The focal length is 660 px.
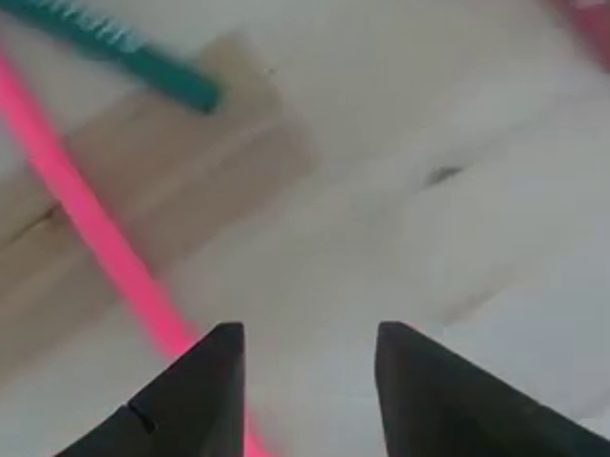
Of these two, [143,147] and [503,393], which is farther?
[143,147]

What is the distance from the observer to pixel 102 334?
0.153 m

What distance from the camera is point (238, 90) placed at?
0.505 ft

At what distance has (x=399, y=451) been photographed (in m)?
0.095

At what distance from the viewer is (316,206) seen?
16.0 centimetres

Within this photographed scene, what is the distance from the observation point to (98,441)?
6.5 cm

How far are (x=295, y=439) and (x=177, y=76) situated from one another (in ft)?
0.304

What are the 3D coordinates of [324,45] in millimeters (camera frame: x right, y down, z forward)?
(4, -43, 157)

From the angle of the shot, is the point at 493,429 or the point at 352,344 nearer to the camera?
the point at 493,429

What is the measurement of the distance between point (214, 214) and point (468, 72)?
0.233 ft

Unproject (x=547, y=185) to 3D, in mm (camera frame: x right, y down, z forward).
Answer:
(61, -11, 172)

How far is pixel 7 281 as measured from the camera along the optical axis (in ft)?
0.483

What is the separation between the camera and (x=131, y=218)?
15.1 centimetres

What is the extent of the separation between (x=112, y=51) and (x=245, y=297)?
64mm

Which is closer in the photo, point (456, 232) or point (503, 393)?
point (503, 393)

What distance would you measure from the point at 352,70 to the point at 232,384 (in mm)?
98

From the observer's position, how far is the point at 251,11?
0.153 metres

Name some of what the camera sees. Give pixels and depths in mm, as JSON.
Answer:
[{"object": "pink pencil", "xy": [82, 189], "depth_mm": 147}, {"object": "green crayon", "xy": [31, 1], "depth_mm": 140}]
